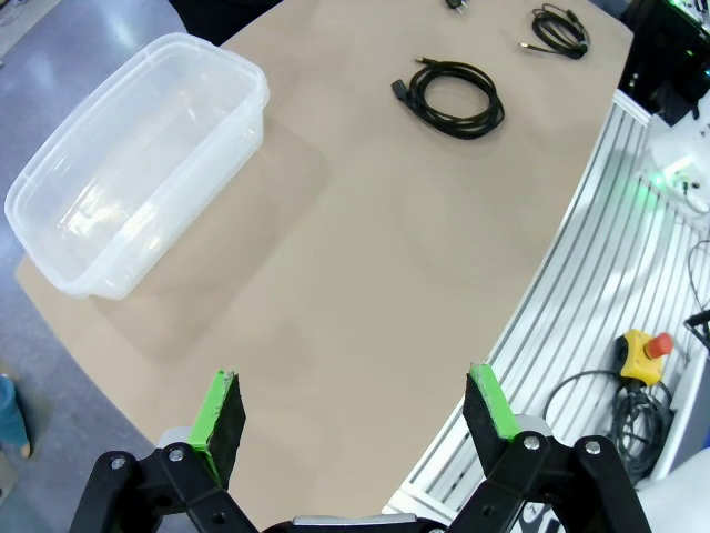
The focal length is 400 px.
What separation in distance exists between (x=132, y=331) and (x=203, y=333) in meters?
0.095

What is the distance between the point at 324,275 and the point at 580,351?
0.454 metres

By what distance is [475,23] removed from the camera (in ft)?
2.022

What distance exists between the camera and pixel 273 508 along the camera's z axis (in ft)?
1.258

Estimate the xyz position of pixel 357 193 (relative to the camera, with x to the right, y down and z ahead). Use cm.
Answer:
(0.4, -10.1, 49.7)

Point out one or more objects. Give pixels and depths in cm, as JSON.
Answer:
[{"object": "round coil", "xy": [457, 132], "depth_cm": 52.2}]

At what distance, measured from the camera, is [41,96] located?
164.5cm

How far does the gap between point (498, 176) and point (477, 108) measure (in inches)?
4.73

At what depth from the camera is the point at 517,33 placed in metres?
0.616

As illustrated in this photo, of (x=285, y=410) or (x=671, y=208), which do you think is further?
(x=671, y=208)

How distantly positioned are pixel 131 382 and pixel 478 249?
452mm

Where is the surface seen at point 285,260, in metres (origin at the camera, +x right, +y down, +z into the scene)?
(-0.080, -0.016, 0.468)

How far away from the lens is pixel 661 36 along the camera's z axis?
3.955 ft

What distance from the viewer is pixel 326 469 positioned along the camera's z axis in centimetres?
40.0

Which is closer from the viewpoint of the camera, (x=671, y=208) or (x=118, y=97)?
(x=118, y=97)

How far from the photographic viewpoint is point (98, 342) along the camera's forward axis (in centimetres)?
42.7

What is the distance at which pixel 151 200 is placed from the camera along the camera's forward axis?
1.183 feet

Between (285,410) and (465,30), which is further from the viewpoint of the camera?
(465,30)
